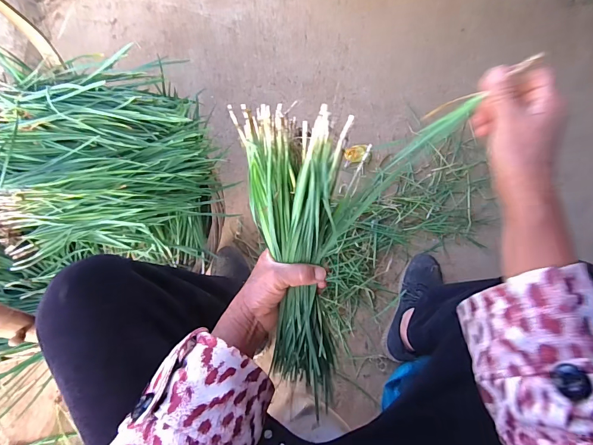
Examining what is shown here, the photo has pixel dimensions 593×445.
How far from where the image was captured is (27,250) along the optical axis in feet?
1.949

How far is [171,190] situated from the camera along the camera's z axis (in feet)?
2.116

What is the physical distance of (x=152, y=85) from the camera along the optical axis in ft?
2.226

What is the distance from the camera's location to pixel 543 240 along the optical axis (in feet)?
0.982

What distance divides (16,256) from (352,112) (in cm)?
82.2

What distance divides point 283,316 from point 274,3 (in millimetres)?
996

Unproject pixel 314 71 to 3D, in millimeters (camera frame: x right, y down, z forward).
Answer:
(52, -437, 997)

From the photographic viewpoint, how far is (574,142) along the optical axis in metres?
0.960

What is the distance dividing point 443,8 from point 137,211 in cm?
108.7

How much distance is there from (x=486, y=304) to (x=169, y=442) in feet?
1.051

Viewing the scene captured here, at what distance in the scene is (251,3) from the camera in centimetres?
103.4

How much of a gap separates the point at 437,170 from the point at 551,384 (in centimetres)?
70.8

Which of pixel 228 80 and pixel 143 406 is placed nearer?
pixel 143 406

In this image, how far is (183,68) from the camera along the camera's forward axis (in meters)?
0.968

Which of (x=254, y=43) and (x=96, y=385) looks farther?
(x=254, y=43)

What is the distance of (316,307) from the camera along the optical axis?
41.4cm

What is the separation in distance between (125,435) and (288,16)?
3.586ft

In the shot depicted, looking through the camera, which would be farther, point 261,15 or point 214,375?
point 261,15

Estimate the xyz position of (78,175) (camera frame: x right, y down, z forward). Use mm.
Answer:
(-367, -80, 580)

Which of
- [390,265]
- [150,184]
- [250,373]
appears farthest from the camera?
[390,265]

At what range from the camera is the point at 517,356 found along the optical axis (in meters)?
0.297

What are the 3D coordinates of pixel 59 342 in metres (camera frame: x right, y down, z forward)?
(-0.237, 0.121, 0.346)

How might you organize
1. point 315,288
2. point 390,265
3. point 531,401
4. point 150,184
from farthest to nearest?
1. point 390,265
2. point 150,184
3. point 315,288
4. point 531,401
